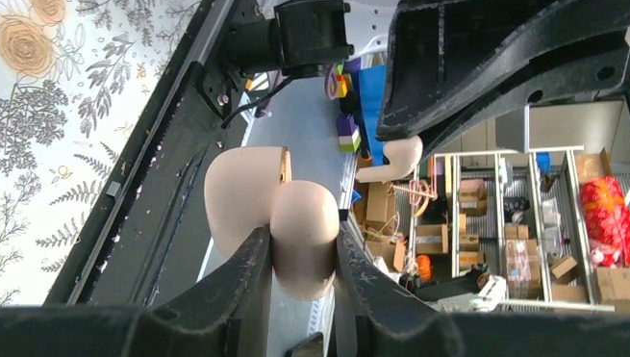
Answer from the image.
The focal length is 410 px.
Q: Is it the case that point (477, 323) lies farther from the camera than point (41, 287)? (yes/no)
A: no
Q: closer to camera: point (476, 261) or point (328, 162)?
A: point (328, 162)
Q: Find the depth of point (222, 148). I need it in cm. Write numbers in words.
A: fifty centimetres
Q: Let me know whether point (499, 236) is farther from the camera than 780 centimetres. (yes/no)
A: no
